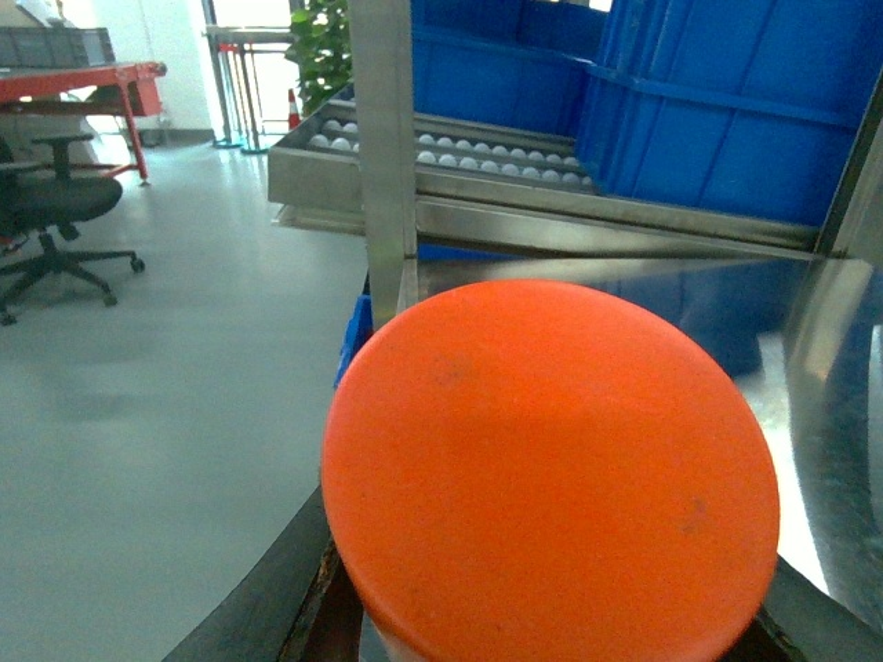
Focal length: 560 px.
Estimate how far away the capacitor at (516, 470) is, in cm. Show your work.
Physical size ≈ 5.3 cm
Edges: (322, 470), (774, 470)
Apparent size = 774 − 322 = 452 px
Depth = focal length × physical size ÷ apparent size = 560 × 5.3 ÷ 452 = 6.6 cm
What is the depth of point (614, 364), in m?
0.066
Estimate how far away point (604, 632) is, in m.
0.057
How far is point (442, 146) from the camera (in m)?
1.040
